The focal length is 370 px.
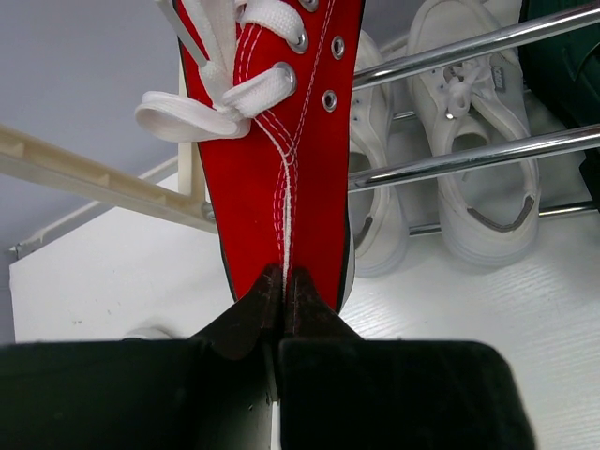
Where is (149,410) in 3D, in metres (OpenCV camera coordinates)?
(-0.013, 0.015, 0.030)

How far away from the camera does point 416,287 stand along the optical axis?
34.6cm

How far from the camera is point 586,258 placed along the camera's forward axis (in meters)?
0.30

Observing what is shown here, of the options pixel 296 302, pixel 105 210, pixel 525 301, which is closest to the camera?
pixel 296 302

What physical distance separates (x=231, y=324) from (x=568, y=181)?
343 mm

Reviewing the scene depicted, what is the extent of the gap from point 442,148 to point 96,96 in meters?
0.33

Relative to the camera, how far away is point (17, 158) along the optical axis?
0.13 m

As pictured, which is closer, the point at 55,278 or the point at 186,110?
the point at 186,110

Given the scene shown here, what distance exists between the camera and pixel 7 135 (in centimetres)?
12.6

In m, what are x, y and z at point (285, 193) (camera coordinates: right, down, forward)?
(-0.006, -0.013, 0.129)

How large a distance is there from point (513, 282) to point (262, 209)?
27.4 cm

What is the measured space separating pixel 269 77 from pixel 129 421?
11.0 centimetres

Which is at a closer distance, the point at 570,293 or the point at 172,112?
the point at 172,112

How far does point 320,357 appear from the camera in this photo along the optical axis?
1.30 inches

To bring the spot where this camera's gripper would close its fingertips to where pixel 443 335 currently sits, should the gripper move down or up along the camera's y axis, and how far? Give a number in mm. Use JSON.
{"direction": "down", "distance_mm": 79}

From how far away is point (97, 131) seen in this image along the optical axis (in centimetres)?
40.4

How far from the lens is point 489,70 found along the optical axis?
0.26 meters

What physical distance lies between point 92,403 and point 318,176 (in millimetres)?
117

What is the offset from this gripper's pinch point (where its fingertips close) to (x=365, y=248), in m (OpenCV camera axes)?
(0.051, -0.003, 0.117)

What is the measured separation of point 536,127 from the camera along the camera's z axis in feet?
1.06

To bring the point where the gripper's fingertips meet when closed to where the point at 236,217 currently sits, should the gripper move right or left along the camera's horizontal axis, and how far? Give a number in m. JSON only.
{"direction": "left", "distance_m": 0.021}

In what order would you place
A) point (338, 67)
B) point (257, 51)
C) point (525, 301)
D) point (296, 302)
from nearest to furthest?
1. point (296, 302)
2. point (257, 51)
3. point (338, 67)
4. point (525, 301)

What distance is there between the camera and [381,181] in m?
0.18

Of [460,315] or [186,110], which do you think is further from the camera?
[460,315]

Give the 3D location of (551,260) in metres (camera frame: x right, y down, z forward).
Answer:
(0.213, 0.025, 0.310)

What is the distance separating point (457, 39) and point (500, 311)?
0.754ft

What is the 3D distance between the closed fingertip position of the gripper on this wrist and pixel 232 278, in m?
0.03
